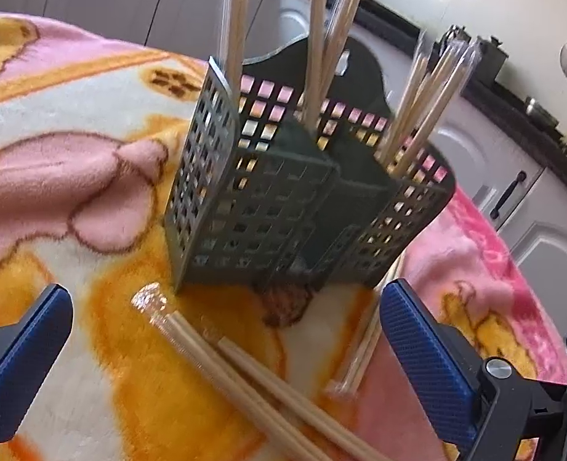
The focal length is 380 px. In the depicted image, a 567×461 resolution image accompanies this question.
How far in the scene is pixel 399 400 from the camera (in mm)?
241

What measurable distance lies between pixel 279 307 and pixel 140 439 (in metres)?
0.131

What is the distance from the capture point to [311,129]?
0.228m

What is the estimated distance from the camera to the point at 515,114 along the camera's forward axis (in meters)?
0.690

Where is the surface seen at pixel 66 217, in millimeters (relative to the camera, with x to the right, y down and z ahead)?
(-140, -6, 218)

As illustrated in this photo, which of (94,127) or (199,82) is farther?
(199,82)

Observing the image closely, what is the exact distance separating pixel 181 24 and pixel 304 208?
135.1 cm

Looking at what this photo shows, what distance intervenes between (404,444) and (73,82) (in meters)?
0.444

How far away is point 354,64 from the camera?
9.38 inches

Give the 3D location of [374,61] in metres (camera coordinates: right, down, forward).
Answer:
(0.068, -0.115, 0.243)

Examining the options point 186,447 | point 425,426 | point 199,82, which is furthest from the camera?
point 199,82

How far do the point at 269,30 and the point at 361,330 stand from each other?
1.362m

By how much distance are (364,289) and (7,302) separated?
0.260 meters

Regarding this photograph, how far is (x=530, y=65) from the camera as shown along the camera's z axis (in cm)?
107.5

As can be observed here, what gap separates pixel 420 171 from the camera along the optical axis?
0.923ft

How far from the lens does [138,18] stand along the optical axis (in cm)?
115.3

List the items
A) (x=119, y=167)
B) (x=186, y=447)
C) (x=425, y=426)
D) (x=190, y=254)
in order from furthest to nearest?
(x=119, y=167) → (x=425, y=426) → (x=190, y=254) → (x=186, y=447)

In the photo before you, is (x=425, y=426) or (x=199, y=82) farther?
(x=199, y=82)

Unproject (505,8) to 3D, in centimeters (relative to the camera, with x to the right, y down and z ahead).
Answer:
(90.5, -79.6, 109.5)

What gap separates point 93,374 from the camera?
6.42 inches

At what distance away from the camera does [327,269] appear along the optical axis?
0.904 feet

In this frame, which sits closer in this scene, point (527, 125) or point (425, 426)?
point (425, 426)

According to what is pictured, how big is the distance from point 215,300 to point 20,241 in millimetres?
128
